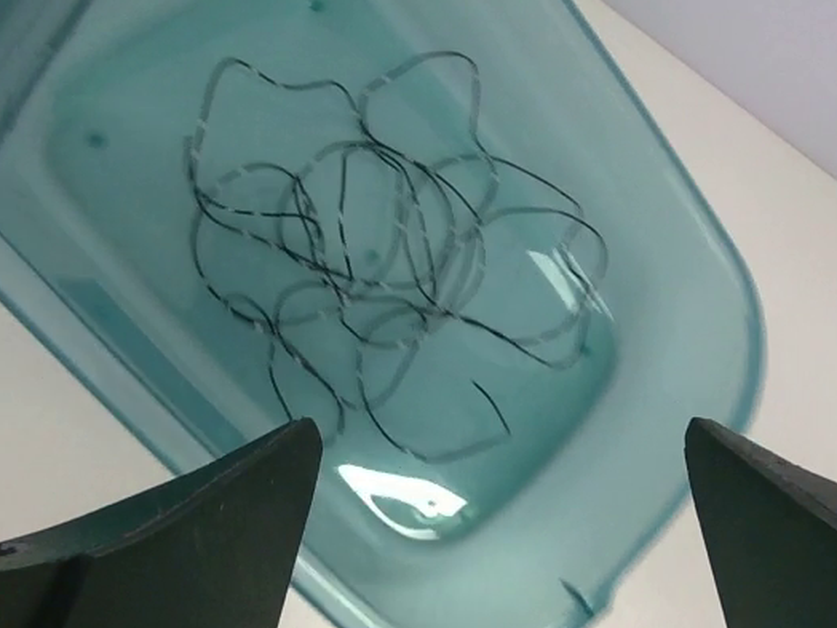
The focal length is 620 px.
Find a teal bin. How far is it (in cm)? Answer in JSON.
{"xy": [377, 203], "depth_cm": 33.0}
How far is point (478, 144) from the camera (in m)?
0.349
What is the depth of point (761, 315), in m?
0.309
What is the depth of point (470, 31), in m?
0.323
